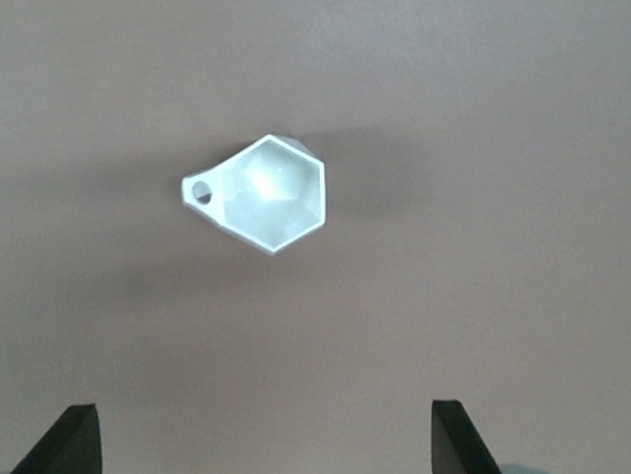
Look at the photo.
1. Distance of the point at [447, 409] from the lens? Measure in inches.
5.6 in
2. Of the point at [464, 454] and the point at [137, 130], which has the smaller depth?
The point at [464, 454]
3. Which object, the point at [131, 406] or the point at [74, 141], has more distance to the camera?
The point at [131, 406]
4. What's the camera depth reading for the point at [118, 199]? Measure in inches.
19.9 in
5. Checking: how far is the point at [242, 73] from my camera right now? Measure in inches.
18.6 in
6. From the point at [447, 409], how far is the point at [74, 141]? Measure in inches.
17.5 in
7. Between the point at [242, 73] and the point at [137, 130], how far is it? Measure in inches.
4.2 in
